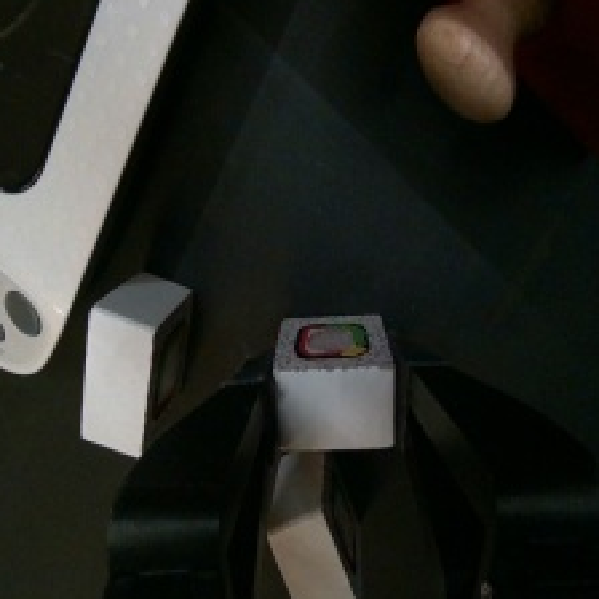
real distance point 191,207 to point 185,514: 111mm
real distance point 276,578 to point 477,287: 134mm
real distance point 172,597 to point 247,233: 111mm
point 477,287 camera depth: 155mm
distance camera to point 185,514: 72mm
